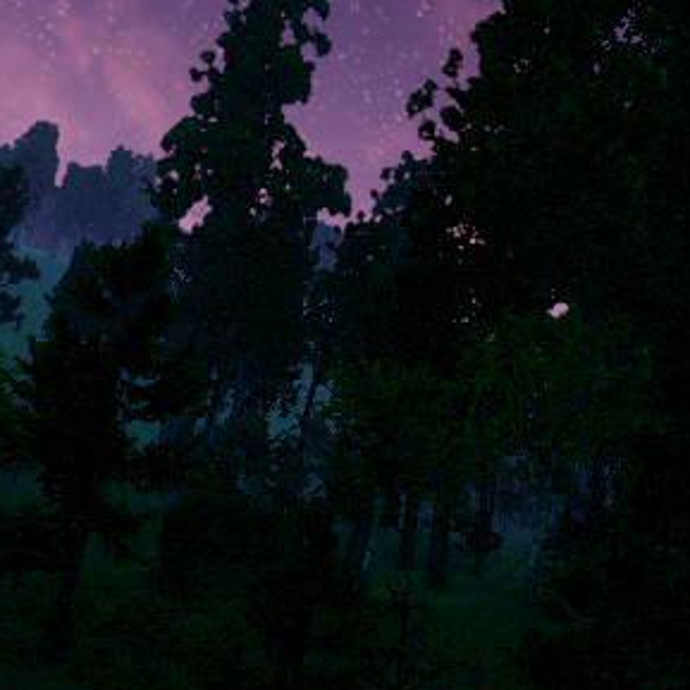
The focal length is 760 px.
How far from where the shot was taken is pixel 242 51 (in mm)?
76378

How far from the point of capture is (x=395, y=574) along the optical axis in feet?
160

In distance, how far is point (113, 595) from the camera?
33.7 meters

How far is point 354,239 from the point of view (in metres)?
72.6

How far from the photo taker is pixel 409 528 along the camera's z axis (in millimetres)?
52505

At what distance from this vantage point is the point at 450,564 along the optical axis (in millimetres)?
68987

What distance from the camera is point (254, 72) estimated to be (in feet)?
248

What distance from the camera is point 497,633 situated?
102ft
